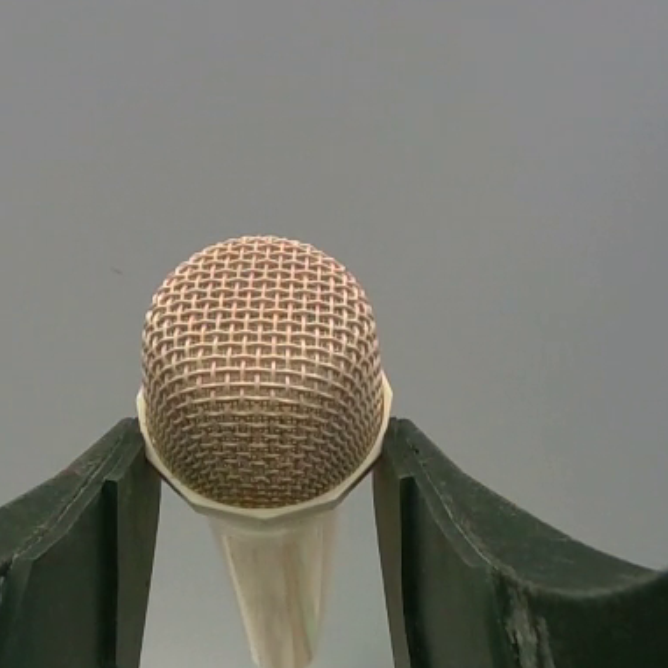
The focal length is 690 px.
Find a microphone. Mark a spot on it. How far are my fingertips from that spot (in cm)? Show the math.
Where the fingertips would meet: at (269, 436), depth ≈ 14.9 cm
Microphone: at (263, 402), depth ≈ 11.2 cm
Ahead = object depth − fingertip depth = 11.2 − 14.9 = -3.7 cm
Right of the fingertips ≈ 0.1 cm
Down from the fingertips ≈ -1.0 cm
Distance = √(ahead² + right² + down²) = √((-3.7)² + 0.1² + (-1.0)²) = 3.8 cm
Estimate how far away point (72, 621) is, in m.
0.09
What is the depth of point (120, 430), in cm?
13.3
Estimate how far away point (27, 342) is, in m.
0.57
